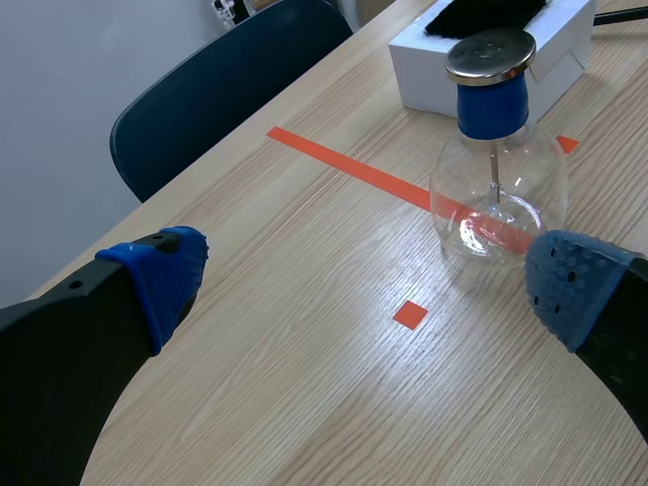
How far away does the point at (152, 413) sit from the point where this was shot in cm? 32.8
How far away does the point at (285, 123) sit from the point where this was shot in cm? 54.0
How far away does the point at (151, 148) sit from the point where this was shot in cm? 55.5
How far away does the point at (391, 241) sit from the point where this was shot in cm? 35.9
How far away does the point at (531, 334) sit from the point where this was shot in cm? 27.0
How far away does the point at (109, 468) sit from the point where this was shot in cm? 31.0
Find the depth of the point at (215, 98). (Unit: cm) 60.0
